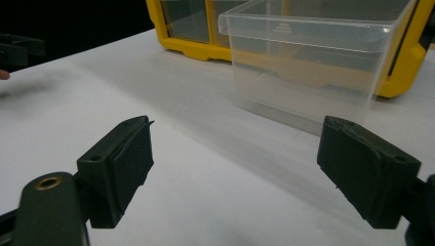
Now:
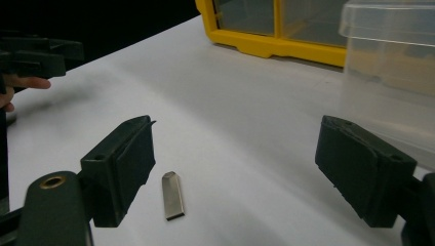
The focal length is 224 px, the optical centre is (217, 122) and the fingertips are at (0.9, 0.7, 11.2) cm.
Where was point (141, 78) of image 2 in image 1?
[98, 75]
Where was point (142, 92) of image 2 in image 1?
[99, 86]
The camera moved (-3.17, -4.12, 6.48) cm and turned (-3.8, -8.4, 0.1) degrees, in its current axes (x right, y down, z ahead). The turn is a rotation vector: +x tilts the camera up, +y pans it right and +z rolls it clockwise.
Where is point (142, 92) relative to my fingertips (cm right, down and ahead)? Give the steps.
In image 1: (99, 86)
Lens distortion: small, but the point shifts too little to triangulate reliably
Depth by eye: about 29.3 cm
Right of the camera = (x - centre x) * depth / focal length = (142 - 217) * 29.3 / 224 = -9.8 cm
Down from the camera = (y - centre y) * depth / focal length = (92 - 122) * 29.3 / 224 = -3.9 cm
From the fingertips = (right, down, depth) - fingertips = (-9.8, -3.9, 29.3) - (0.9, 0.7, 11.2) = (-10.7, -4.6, 18.1) cm
Is that point where the fingertips would close? no
